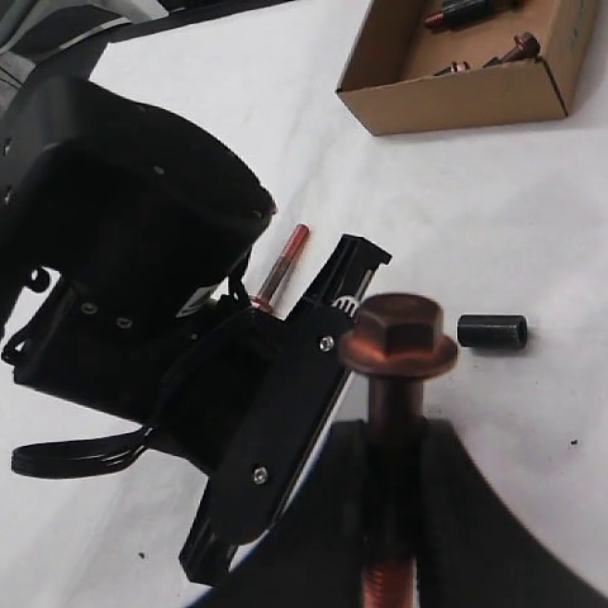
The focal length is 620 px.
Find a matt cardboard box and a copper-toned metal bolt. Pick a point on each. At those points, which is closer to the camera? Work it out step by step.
Matt cardboard box: at (459, 100), depth: about 38.0 cm
Copper-toned metal bolt: at (395, 332), depth: about 8.9 cm
Compare the depths: 8.9 < 38.0
Closer: copper-toned metal bolt
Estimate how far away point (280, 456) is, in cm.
20.0
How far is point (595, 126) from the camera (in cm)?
35.7
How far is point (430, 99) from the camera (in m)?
0.386
